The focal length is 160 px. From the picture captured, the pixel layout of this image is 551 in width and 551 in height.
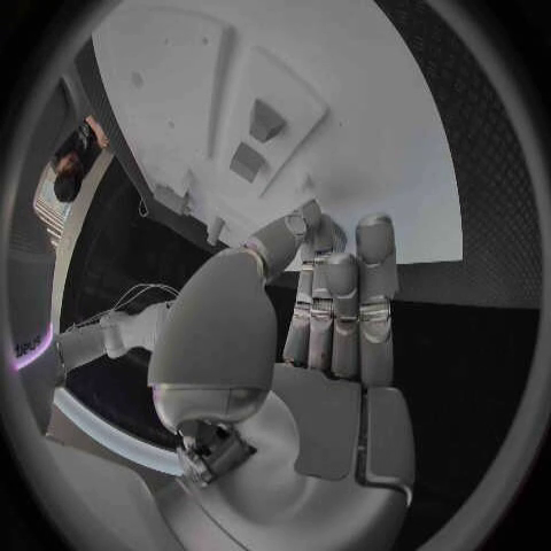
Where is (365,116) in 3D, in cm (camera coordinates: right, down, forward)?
(4.9, -7.1, 6.2)

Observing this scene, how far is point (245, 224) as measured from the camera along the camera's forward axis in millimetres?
226

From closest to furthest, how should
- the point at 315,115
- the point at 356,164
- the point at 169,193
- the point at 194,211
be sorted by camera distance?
the point at 315,115, the point at 356,164, the point at 169,193, the point at 194,211

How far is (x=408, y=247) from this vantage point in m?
0.129

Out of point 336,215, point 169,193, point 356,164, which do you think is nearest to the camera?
point 356,164

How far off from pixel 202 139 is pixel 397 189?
0.534 ft

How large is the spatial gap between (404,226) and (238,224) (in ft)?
0.707

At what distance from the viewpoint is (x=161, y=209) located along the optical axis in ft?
1.375

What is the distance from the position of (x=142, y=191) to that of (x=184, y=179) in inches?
12.85

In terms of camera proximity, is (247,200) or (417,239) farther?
(247,200)

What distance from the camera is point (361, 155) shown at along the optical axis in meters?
0.083

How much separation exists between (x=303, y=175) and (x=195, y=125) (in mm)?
98

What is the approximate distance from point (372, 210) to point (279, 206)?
0.095 metres

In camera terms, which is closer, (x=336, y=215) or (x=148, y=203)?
(x=336, y=215)

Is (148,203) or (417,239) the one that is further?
(148,203)

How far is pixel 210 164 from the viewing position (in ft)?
0.487

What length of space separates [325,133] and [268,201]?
95mm

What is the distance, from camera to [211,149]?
127 mm

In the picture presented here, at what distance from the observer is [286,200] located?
0.154 meters

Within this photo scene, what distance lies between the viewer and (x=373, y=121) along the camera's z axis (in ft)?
0.202

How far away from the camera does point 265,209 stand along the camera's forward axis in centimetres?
17.9

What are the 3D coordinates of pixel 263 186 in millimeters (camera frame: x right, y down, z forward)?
(-14, -68, 141)

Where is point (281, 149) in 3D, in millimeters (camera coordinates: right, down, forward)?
(3, -71, 97)
